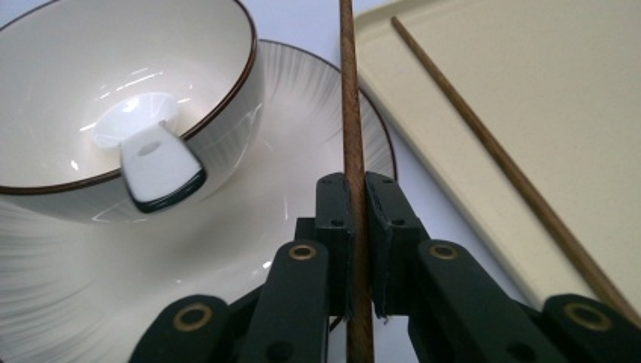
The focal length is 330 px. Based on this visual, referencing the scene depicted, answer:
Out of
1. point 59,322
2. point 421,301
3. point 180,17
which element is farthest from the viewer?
point 180,17

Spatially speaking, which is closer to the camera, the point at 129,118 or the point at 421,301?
the point at 421,301

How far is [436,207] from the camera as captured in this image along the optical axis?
163mm

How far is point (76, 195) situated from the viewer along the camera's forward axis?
0.096 metres

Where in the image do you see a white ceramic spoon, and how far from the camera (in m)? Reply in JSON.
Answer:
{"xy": [154, 162], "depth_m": 0.080}

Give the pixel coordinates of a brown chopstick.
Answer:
(349, 114)

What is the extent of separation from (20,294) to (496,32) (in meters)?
0.300

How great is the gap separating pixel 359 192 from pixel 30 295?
0.468 ft

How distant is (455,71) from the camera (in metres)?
0.208

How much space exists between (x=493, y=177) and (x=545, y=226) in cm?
3.2

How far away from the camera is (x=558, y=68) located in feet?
0.673

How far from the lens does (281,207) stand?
162mm

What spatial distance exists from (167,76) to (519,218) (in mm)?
190

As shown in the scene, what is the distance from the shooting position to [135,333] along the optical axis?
13.6cm

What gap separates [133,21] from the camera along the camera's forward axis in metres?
0.157

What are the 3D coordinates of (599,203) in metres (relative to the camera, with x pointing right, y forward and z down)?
(0.135, 0.158, 0.011)

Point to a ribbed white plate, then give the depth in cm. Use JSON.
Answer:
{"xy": [318, 120], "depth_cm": 18.2}

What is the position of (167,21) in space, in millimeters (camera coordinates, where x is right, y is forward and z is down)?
(-75, 159, -78)

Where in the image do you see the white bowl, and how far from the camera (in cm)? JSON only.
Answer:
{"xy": [129, 83], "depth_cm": 16.6}

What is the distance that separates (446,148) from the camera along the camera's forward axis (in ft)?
0.585

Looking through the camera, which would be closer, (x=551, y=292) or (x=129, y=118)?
(x=551, y=292)
